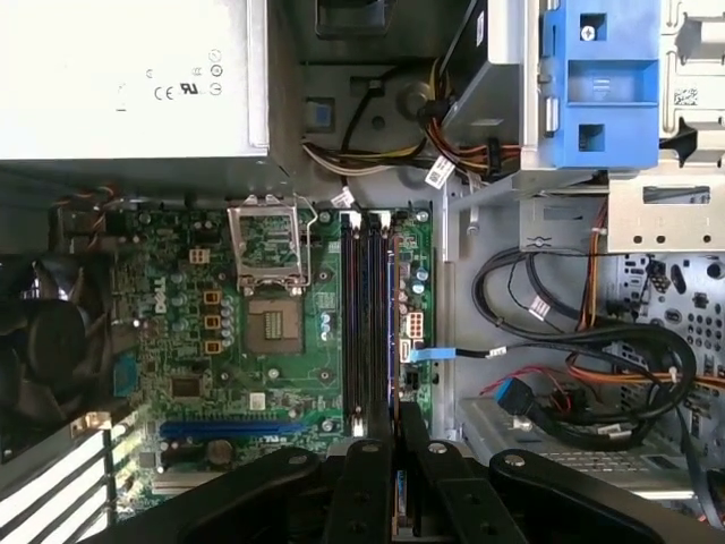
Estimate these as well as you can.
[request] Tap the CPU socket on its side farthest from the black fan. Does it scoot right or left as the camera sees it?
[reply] left
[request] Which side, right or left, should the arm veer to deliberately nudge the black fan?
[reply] left
